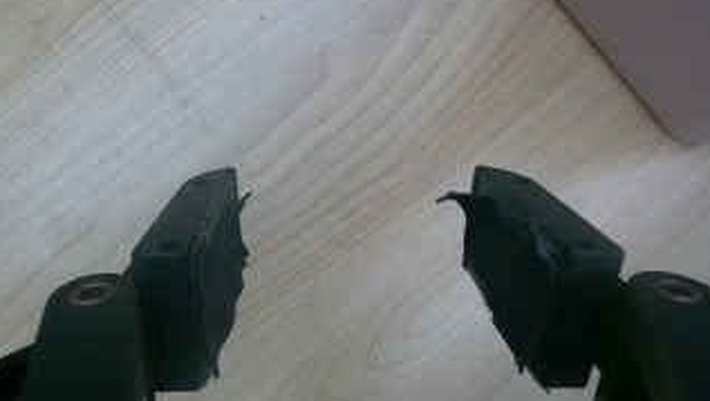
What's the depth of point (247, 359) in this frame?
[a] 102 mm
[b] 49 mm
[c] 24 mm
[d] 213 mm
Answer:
d
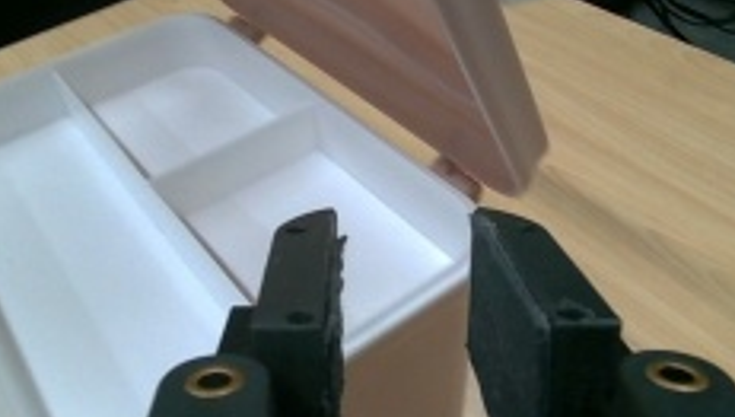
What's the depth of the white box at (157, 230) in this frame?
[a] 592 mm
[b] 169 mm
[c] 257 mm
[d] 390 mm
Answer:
c
